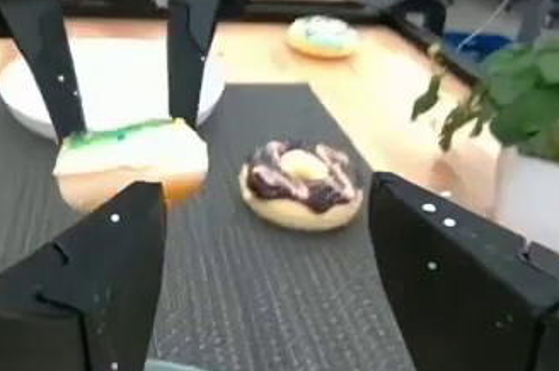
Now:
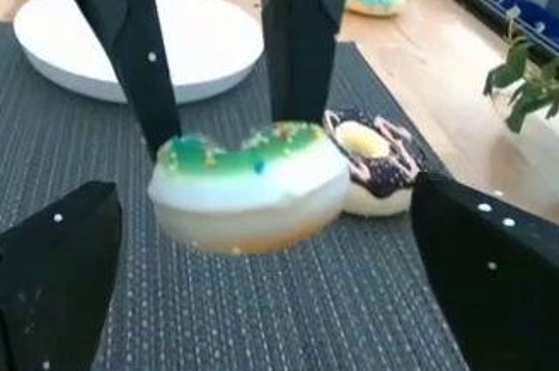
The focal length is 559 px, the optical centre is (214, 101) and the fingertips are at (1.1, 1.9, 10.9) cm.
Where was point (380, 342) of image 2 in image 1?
[316, 333]
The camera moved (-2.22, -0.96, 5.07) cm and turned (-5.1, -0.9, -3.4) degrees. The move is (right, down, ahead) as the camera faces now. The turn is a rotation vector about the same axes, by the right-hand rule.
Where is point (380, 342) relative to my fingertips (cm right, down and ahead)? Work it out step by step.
Same point in image 1: (316, 333)
Lens distortion: small
Without the rotation = (316, 333) rotated by (5.1, 0.9, 3.4) degrees = (310, 283)
Parallax in x = 310 - 380 = -70 px
Pixels from centre = 310 - 214 = 96 px
Depth = (focal length × move right - pixels from centre × move ahead) / parallax = (559 × (-2.22) - 96 × 5.07) / (-70) = (-1240.98 - 486.72) / (-70) = -1727.7 / (-70) = 24.7 cm
Right of the camera ≈ 7.4 cm
Down from the camera ≈ 10.8 cm
From the fingertips = (right, down, depth) - fingertips = (7.4, 10.8, 24.7) - (1.1, 1.9, 10.9) = (6.3, 8.9, 13.8) cm
If I closed now, would that point be between the fingertips? no
